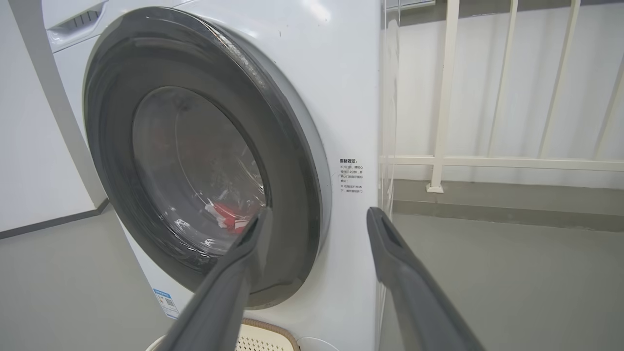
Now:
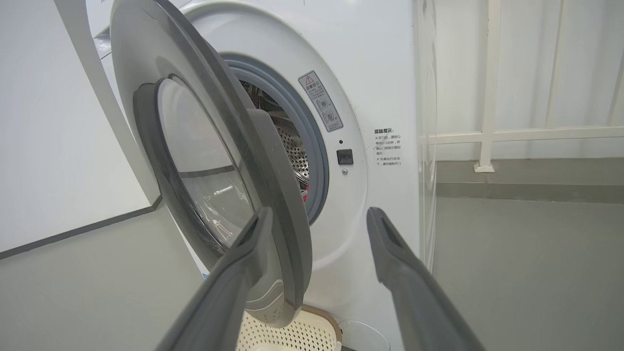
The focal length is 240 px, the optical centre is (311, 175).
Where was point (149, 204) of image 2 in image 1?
[93, 207]
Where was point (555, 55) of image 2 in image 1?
[498, 94]
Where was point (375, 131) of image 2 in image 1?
[340, 161]
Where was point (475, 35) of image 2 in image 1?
[433, 69]
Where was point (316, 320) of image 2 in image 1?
[273, 336]
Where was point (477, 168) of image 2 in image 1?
[428, 189]
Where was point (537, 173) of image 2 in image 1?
[479, 196]
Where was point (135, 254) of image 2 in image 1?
[75, 264]
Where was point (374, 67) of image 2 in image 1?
[342, 102]
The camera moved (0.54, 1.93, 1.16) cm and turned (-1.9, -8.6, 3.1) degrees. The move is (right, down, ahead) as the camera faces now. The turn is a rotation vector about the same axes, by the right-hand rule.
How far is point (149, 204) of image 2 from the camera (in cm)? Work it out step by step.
In image 1: (93, 207)
Lens distortion: too large to triangulate
Depth by eye ≈ 131.0 cm
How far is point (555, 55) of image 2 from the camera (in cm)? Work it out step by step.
In image 1: (498, 94)
Lens distortion: too large to triangulate
Depth by eye ≈ 67.9 cm
